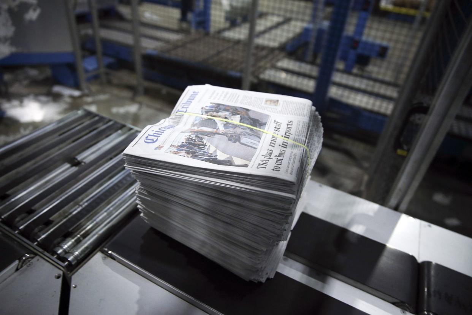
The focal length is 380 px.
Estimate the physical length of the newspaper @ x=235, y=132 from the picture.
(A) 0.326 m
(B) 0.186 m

(A) 0.326 m

